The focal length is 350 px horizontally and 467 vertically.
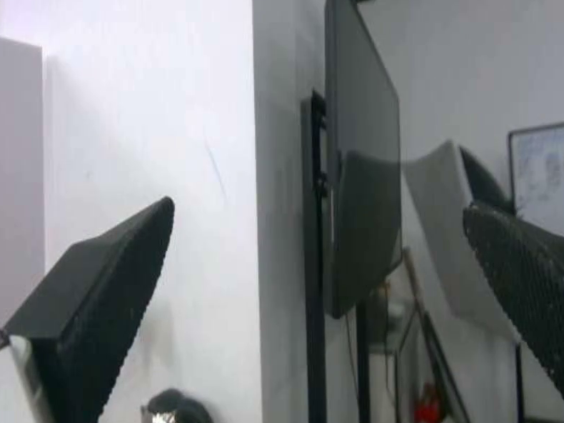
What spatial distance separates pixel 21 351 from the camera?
6.5 cm

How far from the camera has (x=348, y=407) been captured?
1370mm

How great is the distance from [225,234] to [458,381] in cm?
271.4

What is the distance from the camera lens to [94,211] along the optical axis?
3.598 feet

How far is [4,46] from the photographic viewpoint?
1.028 meters

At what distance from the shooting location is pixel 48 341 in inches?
2.64

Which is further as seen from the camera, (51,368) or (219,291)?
(219,291)

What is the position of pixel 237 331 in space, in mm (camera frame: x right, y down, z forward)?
(-112, 229, 884)

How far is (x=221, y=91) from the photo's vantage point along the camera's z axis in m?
0.867

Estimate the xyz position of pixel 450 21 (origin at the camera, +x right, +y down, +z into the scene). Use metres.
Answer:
(1.359, -1.154, 2.749)

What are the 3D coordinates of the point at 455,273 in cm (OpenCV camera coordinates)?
(83.0, 22.1, 162.9)

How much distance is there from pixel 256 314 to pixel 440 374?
6.346 ft

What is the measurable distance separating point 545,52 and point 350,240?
254.4 cm

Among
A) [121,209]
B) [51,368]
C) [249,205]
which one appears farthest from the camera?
[121,209]

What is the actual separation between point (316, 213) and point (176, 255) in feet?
1.290

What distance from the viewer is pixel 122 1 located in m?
1.000

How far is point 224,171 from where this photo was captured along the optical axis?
876 millimetres

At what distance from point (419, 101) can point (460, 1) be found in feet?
2.115

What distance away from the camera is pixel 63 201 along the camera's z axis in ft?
3.815

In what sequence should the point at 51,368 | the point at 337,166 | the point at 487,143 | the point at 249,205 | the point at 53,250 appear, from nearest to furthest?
the point at 51,368, the point at 337,166, the point at 249,205, the point at 53,250, the point at 487,143

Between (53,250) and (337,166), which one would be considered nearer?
(337,166)

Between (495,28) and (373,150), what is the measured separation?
2.324 m

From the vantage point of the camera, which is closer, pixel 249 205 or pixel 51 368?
pixel 51 368
